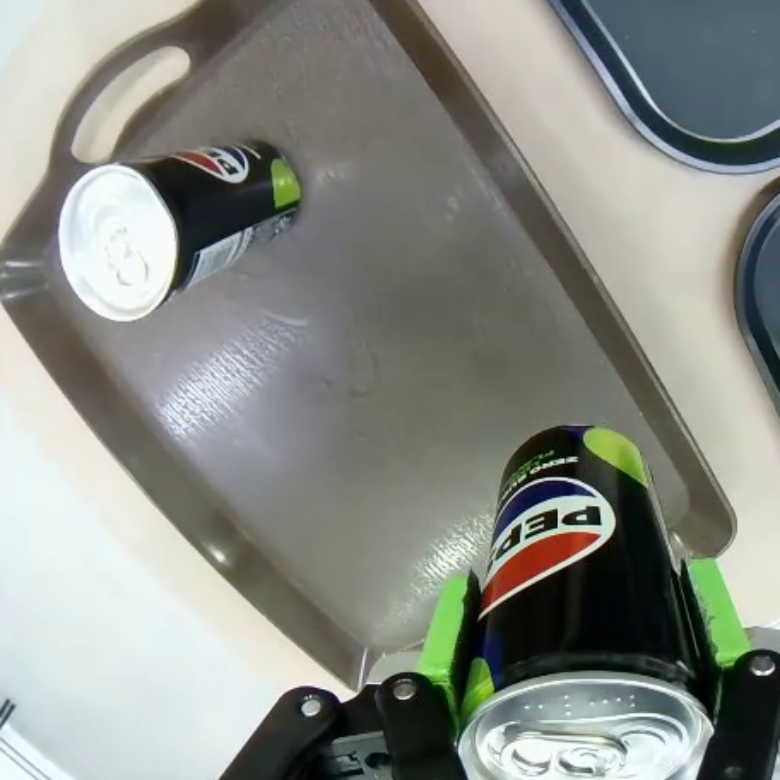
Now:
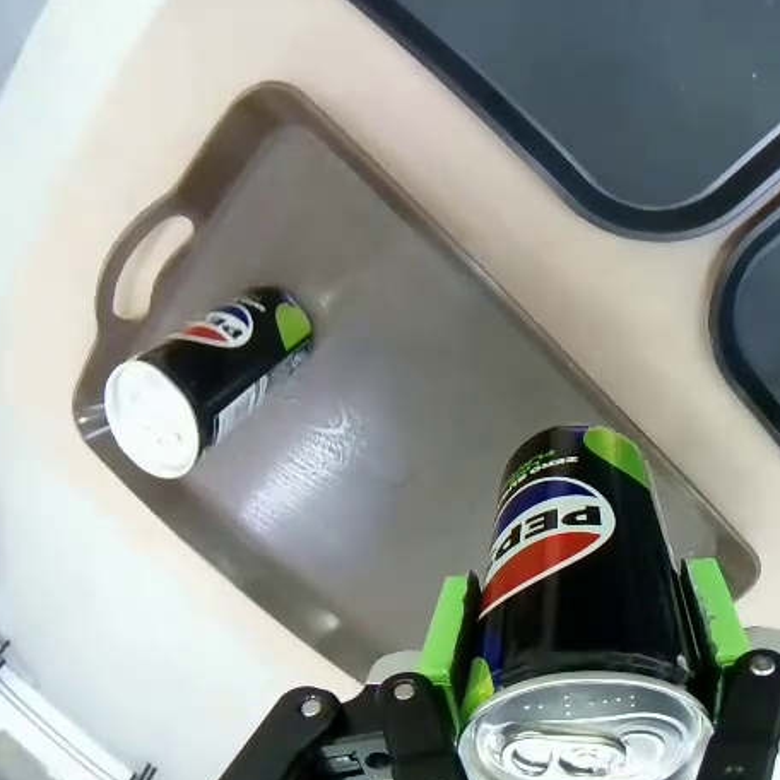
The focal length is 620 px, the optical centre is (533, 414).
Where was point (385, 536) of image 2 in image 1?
[330, 453]
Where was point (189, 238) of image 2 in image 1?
[180, 78]
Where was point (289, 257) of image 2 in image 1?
[294, 114]
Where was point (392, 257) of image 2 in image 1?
[413, 132]
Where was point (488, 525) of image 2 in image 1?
[450, 454]
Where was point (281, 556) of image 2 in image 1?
[202, 466]
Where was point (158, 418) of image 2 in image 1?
[129, 241]
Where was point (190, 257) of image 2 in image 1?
[177, 98]
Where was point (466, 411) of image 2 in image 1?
[455, 318]
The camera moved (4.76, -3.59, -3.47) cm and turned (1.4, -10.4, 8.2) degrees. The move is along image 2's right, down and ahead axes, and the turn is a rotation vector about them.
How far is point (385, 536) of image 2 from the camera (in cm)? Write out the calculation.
Same point in image 1: (330, 453)
Lens distortion: too large to triangulate
Estimated depth ~ 38.3 cm
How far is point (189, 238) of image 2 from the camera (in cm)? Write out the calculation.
Same point in image 1: (180, 78)
Lens distortion: too large to triangulate
Estimated depth ~ 30.4 cm
